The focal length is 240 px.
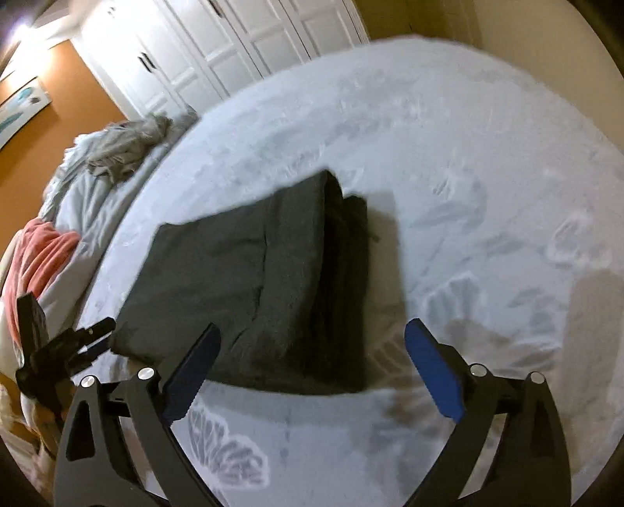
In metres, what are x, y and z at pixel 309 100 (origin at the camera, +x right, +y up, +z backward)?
(-0.002, 0.346, -0.468)

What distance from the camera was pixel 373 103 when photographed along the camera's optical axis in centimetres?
34.3

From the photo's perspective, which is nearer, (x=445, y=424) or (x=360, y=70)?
(x=445, y=424)

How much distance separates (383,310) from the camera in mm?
152

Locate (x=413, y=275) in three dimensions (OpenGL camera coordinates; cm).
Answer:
(7.2, -1.6, -15.7)

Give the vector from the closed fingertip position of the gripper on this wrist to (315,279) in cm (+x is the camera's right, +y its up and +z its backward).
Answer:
(0.2, 2.1, -0.8)

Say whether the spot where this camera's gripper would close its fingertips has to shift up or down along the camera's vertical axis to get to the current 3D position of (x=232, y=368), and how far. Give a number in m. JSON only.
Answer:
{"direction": "down", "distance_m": 0.035}

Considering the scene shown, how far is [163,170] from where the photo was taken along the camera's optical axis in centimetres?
73.3

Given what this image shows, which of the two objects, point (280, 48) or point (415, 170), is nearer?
point (415, 170)

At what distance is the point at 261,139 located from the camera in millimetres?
431

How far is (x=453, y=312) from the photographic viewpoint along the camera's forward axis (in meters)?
0.130

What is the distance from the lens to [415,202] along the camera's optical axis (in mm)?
191

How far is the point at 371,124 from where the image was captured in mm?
297

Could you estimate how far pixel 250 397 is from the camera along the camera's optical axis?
0.494 feet

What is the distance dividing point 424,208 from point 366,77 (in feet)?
1.516

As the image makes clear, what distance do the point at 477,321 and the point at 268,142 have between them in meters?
0.414

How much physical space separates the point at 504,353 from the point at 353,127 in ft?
1.074

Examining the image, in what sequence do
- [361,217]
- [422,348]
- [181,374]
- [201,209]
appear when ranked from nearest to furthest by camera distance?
[181,374], [422,348], [361,217], [201,209]

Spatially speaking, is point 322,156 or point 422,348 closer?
point 422,348

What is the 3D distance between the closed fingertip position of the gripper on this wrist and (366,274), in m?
0.063

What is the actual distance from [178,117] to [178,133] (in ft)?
0.488

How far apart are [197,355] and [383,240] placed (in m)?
0.154

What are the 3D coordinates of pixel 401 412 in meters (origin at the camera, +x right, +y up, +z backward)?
(0.053, -0.093, -0.109)

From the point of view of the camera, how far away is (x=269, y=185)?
30.4 cm

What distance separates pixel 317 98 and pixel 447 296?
50.2 cm

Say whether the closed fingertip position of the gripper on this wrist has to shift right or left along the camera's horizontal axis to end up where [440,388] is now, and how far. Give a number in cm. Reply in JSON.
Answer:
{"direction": "right", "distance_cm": 4.8}

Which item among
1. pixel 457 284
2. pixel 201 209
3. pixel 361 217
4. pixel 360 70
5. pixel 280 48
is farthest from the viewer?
pixel 280 48
